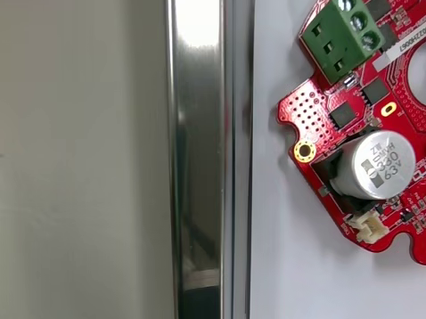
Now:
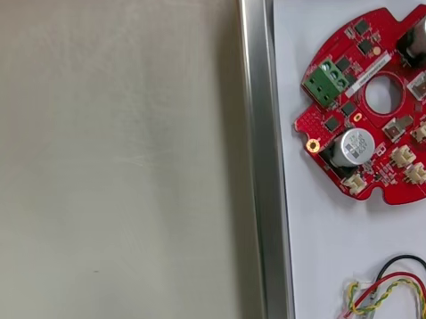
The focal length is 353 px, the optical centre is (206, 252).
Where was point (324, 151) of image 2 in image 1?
moved
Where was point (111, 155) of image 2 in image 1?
out of view
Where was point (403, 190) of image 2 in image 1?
out of view
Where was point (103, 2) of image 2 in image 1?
out of view
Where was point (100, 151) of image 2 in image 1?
out of view
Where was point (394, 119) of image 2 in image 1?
out of view
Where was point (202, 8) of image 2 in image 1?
out of view
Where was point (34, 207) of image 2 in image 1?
out of view
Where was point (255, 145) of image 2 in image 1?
out of view
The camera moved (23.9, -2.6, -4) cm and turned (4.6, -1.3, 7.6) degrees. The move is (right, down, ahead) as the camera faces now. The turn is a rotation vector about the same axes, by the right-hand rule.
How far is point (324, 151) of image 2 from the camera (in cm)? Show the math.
Same point in image 1: it moved, so can't triangulate
Estimated depth ~ 17.5 cm
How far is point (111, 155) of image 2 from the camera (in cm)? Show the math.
Same point in image 1: out of view, so can't triangulate
Estimated depth ~ 16.1 cm
